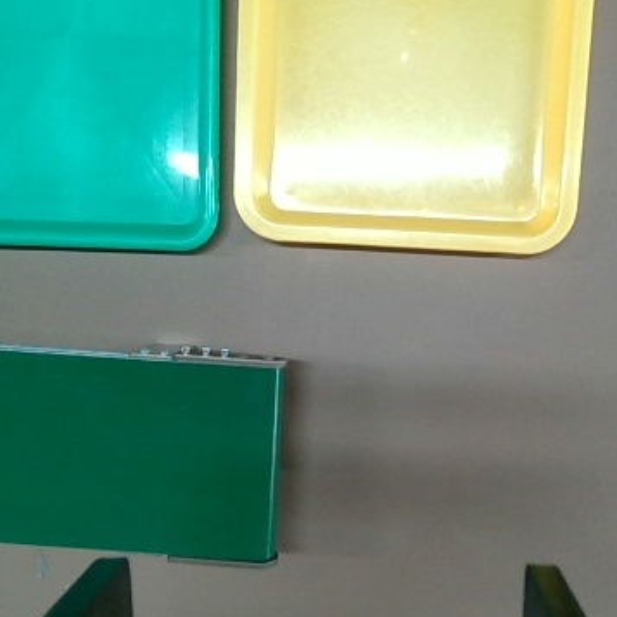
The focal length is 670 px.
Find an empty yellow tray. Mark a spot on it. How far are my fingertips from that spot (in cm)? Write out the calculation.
Where the fingertips would meet: pixel (333, 580), depth ~ 16.4 cm
Empty yellow tray: pixel (419, 75), depth ~ 52.7 cm
Ahead = object depth - fingertip depth = 52.7 - 16.4 = 36.3 cm
Right of the fingertips ~ 4.3 cm
Down from the fingertips ~ -26.6 cm
Distance = sqrt(ahead**2 + right**2 + down**2) = sqrt(36.3**2 + 4.3**2 + (-26.6)**2) = 45.2 cm
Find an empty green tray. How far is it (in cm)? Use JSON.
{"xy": [54, 75], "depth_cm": 53.3}
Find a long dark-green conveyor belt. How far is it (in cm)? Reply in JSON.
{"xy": [47, 448], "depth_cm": 49.7}
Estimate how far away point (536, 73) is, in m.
0.524
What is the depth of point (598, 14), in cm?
51.9
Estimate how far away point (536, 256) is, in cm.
54.1
